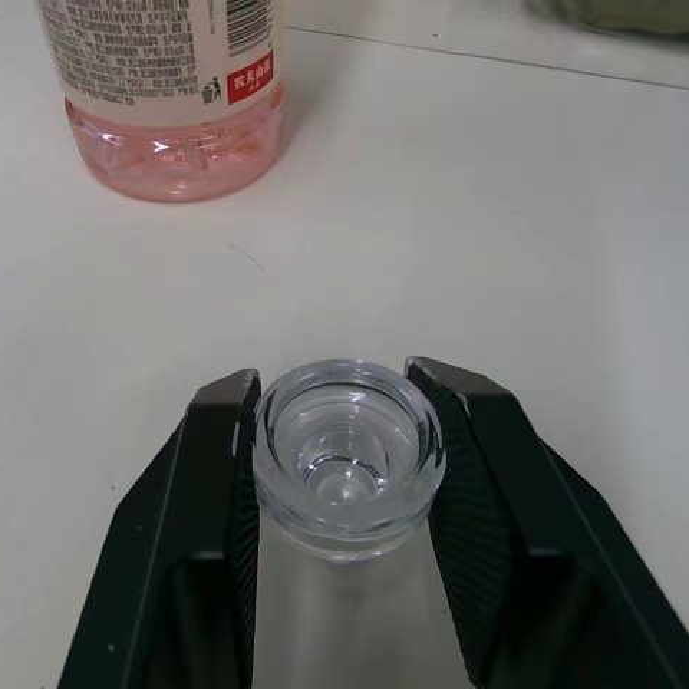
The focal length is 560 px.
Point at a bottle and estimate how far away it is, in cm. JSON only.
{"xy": [172, 82], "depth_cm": 13.0}
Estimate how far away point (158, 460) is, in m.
0.071
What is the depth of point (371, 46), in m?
0.205
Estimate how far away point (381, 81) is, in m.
0.191
